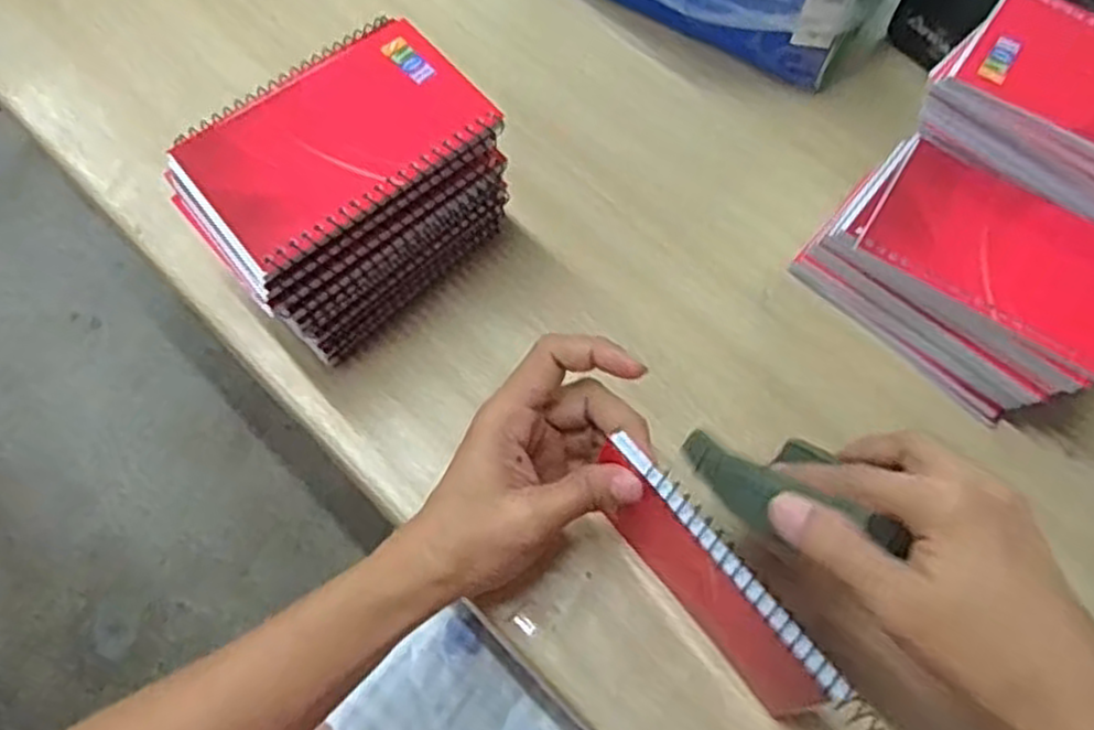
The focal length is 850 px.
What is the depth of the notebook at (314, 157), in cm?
39.1
